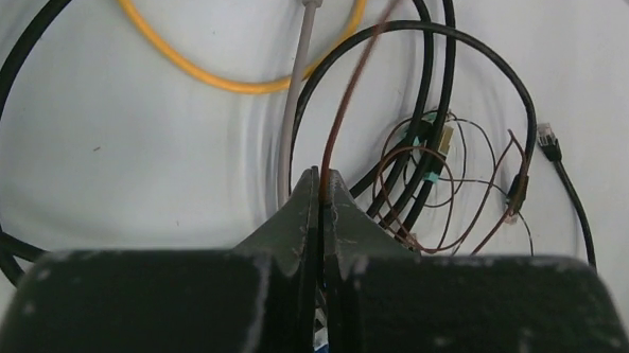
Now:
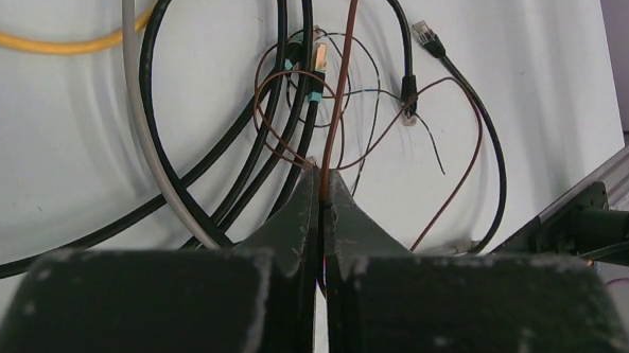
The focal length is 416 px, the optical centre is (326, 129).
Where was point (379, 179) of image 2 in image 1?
hidden
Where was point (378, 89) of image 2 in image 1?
[490, 182]
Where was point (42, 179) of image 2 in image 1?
[186, 198]
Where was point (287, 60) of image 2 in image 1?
[417, 137]
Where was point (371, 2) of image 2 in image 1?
[502, 97]
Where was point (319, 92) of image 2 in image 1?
[436, 173]
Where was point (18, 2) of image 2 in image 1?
[212, 40]
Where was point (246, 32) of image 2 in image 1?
[385, 101]
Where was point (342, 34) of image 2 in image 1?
[470, 122]
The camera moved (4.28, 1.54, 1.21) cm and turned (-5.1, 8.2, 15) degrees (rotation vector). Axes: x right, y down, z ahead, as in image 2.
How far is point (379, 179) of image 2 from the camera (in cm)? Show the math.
In image 1: hidden, so can't triangulate
Estimated depth ≈ 33.2 cm
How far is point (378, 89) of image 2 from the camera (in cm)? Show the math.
In image 1: (490, 182)
Lens distortion: small
Without the rotation = (490, 182) rotated by (5.1, -8.2, -15) degrees = (428, 109)
Disparity in x = 428 - 378 = 50 px
Pixels from centre = 428 - 326 = 102 px
Depth = (focal length · move right - pixels from centre · move ahead) / disparity = (416 · 4.28 - 102 · 1.21) / 50 = (1780.48 - 123.42) / 50 = 1657.06 / 50 = 33.1 cm
